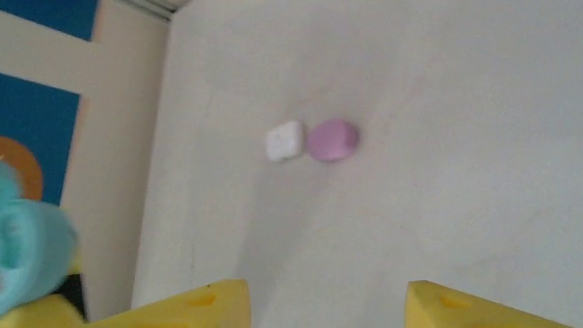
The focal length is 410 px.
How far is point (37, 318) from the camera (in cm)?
15.6
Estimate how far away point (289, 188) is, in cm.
50.4
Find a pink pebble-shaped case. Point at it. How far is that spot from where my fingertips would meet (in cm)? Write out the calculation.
Where the fingertips would meet: at (327, 299), depth: about 9.4 cm
Pink pebble-shaped case: at (334, 138), depth: about 43.4 cm
Forward = object depth - fingertip depth = 43.4 - 9.4 = 34.0 cm
Right of the fingertips: about 1.3 cm
Down from the fingertips: about -4.8 cm
Total distance = sqrt(forward^2 + right^2 + down^2) = sqrt(34.0^2 + 1.3^2 + (-4.8)^2) = 34.4 cm
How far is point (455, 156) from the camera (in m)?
0.361
